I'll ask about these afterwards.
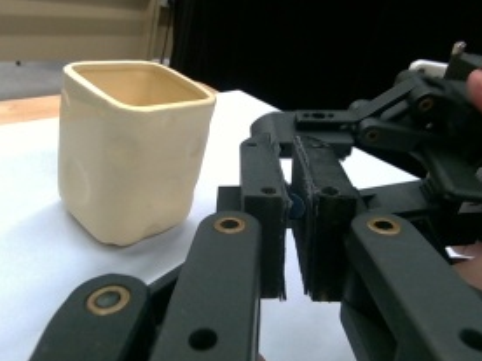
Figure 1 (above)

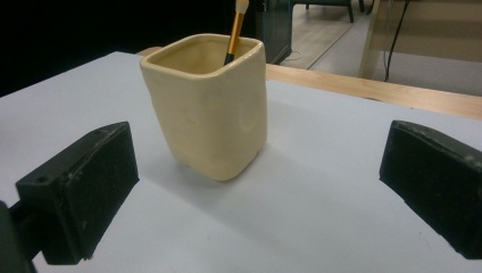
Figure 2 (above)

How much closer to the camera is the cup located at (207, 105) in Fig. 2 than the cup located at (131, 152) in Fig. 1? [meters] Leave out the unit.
0.052
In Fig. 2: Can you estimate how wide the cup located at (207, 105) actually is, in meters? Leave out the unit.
0.099
